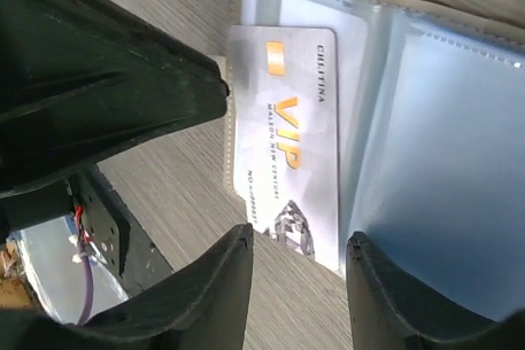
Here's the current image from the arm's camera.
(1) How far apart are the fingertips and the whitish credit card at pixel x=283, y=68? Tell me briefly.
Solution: The whitish credit card at pixel x=283, y=68 sits 2.3 in from the gripper's fingertips.
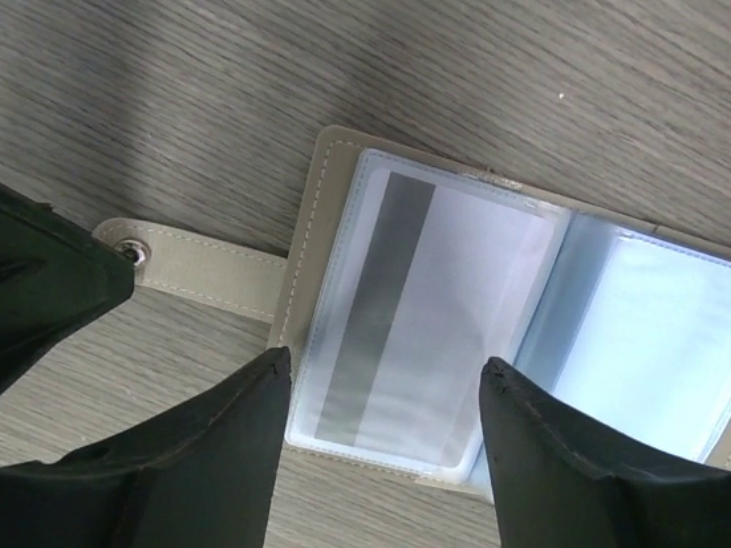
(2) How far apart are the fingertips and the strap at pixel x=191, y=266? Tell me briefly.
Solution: The strap at pixel x=191, y=266 sits 2.6 in from the gripper's fingertips.
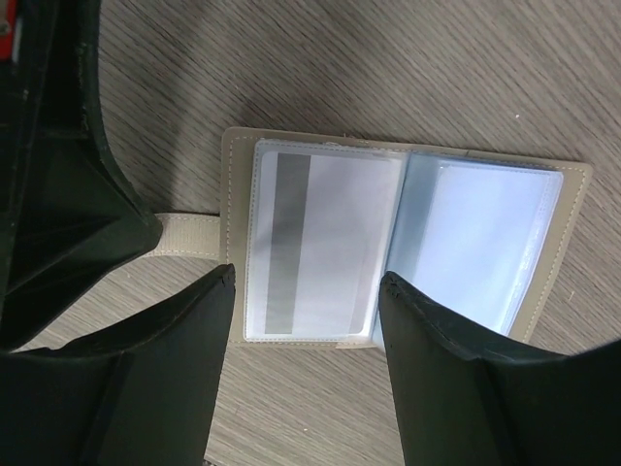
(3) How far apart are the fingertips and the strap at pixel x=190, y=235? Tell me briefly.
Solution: The strap at pixel x=190, y=235 sits 2.3 in from the gripper's fingertips.
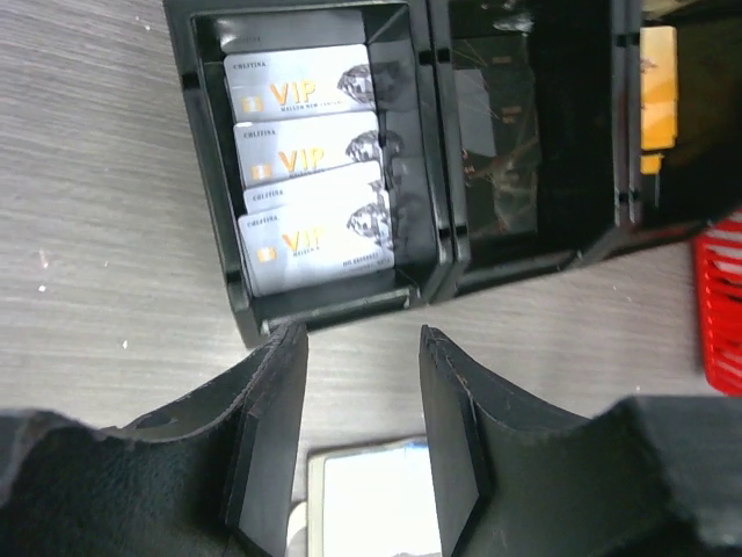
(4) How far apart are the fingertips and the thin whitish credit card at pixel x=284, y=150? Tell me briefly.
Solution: The thin whitish credit card at pixel x=284, y=150 sits 6.4 in from the gripper's fingertips.
